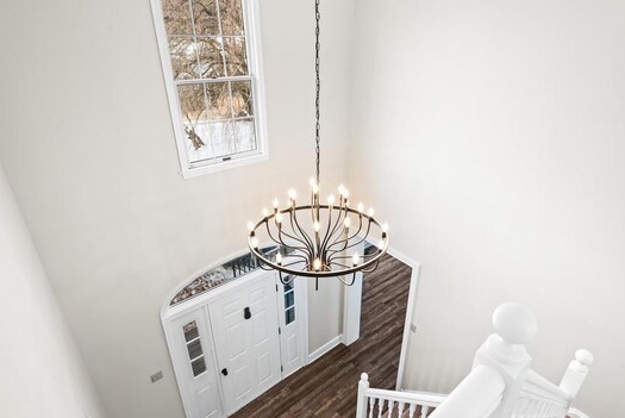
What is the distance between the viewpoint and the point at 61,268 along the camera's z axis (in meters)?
3.14

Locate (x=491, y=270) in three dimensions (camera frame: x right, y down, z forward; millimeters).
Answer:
(1716, 592, 3468)

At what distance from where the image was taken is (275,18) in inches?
140

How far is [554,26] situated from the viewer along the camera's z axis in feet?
8.27

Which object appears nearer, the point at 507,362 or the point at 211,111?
the point at 507,362

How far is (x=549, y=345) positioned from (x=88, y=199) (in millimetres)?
4172

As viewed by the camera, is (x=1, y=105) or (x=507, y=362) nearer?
(x=507, y=362)

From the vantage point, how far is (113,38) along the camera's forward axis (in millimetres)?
2812

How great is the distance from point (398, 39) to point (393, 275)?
514 centimetres

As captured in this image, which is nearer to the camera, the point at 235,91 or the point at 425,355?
the point at 235,91

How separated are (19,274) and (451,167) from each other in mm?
3511

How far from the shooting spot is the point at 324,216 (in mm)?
4900

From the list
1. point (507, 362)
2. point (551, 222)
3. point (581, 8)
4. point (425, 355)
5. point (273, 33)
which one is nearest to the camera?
point (507, 362)

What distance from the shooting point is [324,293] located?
18.5 feet

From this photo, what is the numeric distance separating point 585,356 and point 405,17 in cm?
319

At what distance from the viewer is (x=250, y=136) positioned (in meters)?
3.94

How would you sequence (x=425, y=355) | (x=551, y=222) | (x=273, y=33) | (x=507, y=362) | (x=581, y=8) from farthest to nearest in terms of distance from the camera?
(x=425, y=355), (x=273, y=33), (x=551, y=222), (x=581, y=8), (x=507, y=362)

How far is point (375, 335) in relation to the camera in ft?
20.8

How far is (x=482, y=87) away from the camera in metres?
3.07

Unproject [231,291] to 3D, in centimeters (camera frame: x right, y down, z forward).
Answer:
(-99, 101, 450)

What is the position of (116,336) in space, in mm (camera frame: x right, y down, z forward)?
(-1942, 1259, 3656)

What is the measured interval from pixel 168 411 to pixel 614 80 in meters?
5.33

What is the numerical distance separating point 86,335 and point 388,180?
3495 millimetres
